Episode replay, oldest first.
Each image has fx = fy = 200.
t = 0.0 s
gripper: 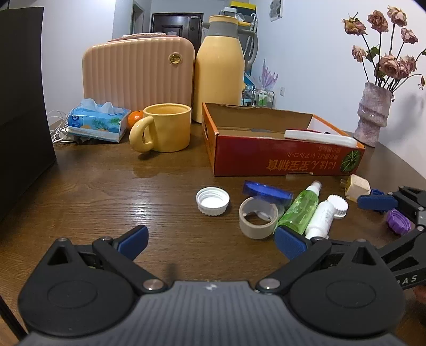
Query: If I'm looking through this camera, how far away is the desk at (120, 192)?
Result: about 10.4 inches
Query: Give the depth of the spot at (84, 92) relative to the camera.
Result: about 16.4 inches
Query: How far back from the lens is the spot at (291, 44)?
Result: about 57.8 inches
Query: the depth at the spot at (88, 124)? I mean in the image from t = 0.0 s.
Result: about 14.1 inches
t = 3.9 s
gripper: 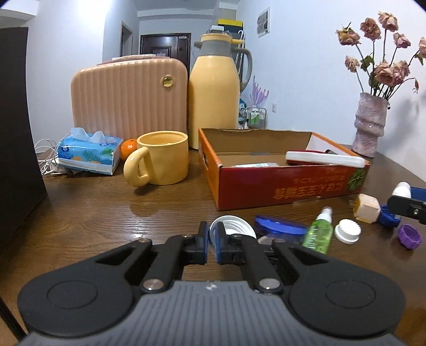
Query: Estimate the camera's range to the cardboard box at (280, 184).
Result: about 11.1 inches
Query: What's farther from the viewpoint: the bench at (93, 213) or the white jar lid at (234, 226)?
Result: the bench
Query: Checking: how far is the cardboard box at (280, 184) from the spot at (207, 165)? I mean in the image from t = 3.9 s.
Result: about 5.1 inches
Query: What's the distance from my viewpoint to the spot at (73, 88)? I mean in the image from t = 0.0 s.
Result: about 82.3 inches
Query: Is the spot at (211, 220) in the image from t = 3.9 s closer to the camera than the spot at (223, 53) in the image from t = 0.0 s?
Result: yes
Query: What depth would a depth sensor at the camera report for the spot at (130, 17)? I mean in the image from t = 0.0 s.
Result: about 87.6 inches
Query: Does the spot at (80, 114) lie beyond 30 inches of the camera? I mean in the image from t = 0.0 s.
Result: no
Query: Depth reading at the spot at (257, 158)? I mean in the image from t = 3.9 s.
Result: about 19.1 inches
